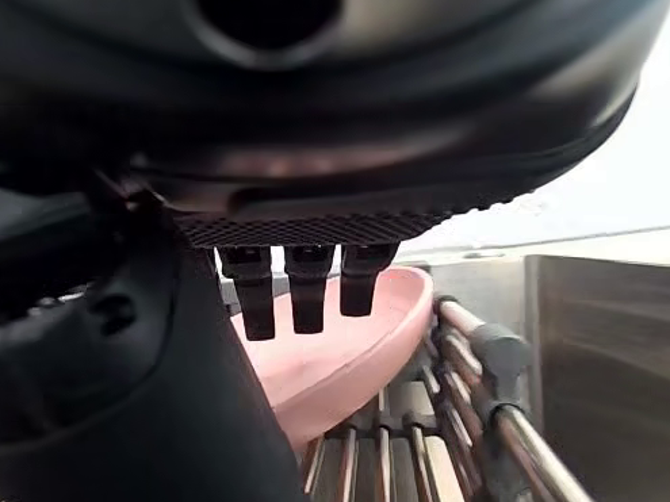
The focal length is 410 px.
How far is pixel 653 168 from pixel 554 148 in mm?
444

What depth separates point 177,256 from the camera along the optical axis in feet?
0.206

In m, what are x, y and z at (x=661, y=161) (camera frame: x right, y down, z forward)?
(0.305, -0.083, 0.414)

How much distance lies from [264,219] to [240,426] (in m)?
0.036

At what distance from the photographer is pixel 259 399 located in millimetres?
75

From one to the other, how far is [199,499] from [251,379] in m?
0.021

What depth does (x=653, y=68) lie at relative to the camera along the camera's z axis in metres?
0.405

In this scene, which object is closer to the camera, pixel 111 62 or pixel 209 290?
pixel 111 62

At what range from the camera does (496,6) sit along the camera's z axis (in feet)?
0.154

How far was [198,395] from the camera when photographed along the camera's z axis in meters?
0.062

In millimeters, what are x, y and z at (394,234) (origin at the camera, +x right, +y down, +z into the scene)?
(12, -3, 86)

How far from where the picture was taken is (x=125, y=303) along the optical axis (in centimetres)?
5.6

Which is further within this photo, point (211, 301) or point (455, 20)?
point (211, 301)

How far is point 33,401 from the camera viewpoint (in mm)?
50

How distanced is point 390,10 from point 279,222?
0.040 m

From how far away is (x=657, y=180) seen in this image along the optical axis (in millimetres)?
417

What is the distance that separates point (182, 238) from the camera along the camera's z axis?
6.5cm

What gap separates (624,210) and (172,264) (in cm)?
47.4

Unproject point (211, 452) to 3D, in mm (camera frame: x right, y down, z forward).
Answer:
(-20, 33, 63)

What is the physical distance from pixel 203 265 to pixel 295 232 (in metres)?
0.020
